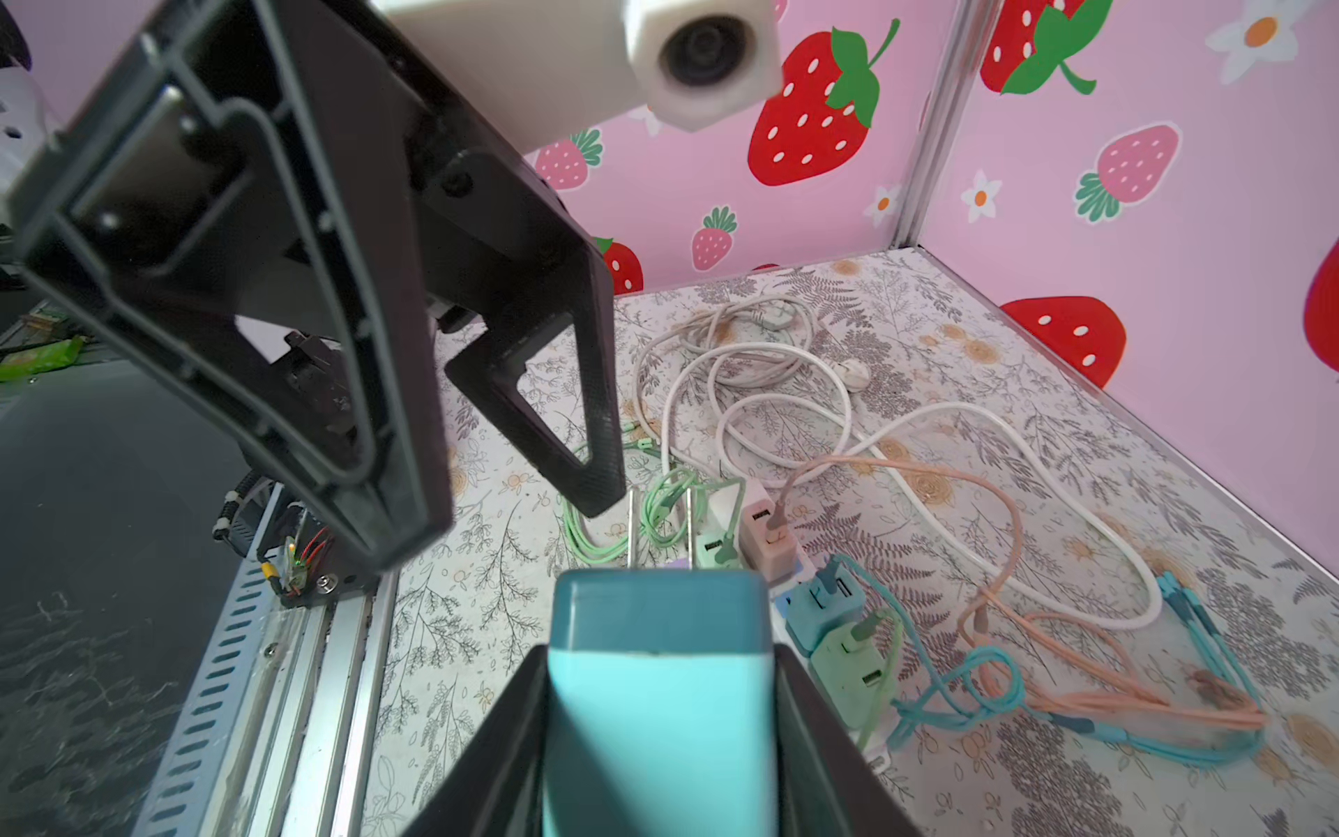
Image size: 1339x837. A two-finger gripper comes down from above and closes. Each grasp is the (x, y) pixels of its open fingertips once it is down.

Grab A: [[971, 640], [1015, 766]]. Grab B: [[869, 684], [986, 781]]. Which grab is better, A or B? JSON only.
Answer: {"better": "A", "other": "misses"}

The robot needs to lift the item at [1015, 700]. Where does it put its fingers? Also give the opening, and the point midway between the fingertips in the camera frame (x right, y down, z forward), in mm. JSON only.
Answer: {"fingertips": [[962, 672], [1009, 749]], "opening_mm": 39, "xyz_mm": [193, 169, 280]}

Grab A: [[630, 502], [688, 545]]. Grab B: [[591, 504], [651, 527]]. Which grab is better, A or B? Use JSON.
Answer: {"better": "A", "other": "finger_hits_object"}

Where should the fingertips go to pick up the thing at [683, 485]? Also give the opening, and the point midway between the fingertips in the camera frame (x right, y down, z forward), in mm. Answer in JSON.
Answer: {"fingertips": [[635, 498], [688, 536]], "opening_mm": 54, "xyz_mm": [-1, 81, 373]}

